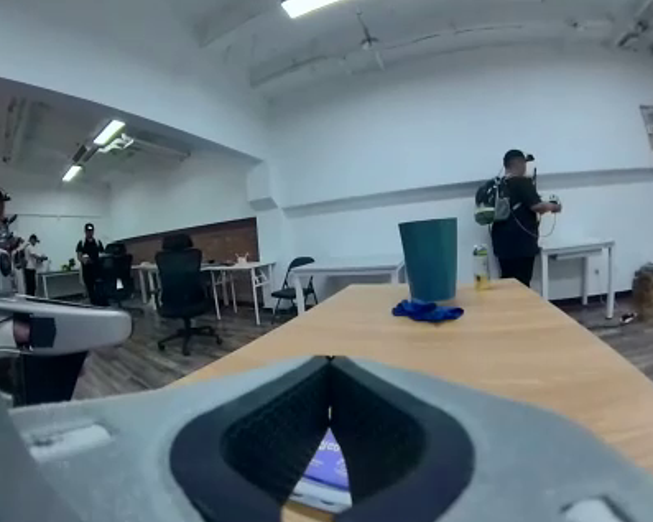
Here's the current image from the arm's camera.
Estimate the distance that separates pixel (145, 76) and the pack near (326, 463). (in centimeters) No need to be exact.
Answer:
about 264 cm
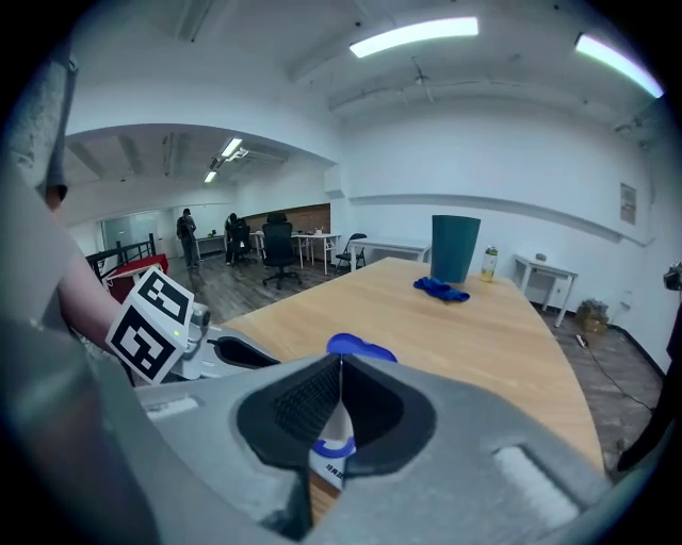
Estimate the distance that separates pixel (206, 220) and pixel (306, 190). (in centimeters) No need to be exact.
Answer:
about 427 cm
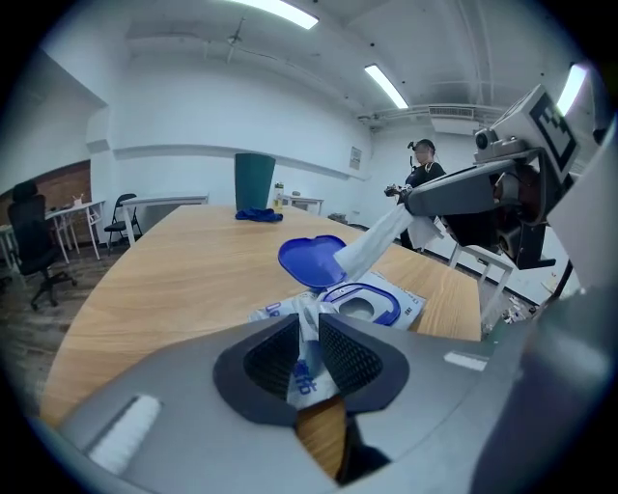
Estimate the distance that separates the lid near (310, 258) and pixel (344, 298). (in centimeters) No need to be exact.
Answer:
about 7 cm
